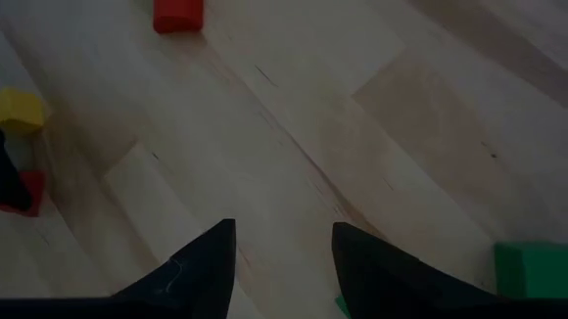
**Would a hand coming straight in from the right edge of the frame pass the red block at x=33, y=177's horizontal position before reaching the green block at x=530, y=262's?**
no

**In top-left-origin pixel coordinates, would checking whether the y of the green block at x=530, y=262 is below the y of the red block at x=33, y=177 numerically return true?**
no

**If this photo were rotated 90 degrees counterclockwise, would the green block at x=530, y=262 be above or below the red block at x=33, y=177?**
above

**To get the green block at x=530, y=262 sharp after focusing on the red block at x=33, y=177, would the focus have to move farther out?**
no

**To make more packing room between the gripper and the yellow cube at x=12, y=107, which direction should the yellow cube at x=12, y=107 be pushed, as seen from the camera, left or right?**
left

**If a waterline drawn on the image rose steadily from its bottom edge, which of the green block at x=530, y=262 or the red block at x=33, y=177 would it reach first?**
the green block

